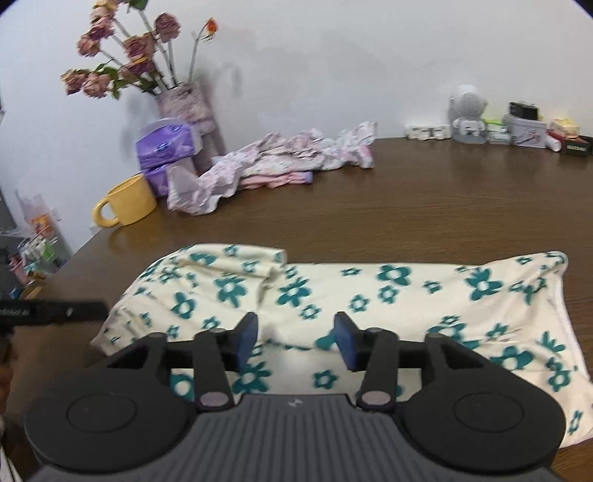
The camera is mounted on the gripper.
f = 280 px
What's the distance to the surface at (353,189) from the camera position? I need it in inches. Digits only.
15.2
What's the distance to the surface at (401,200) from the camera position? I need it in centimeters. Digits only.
33.3
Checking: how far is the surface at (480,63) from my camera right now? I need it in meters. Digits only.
0.422
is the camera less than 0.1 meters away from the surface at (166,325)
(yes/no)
no
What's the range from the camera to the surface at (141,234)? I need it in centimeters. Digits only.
43.8
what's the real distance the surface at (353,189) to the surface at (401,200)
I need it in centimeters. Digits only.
7.8
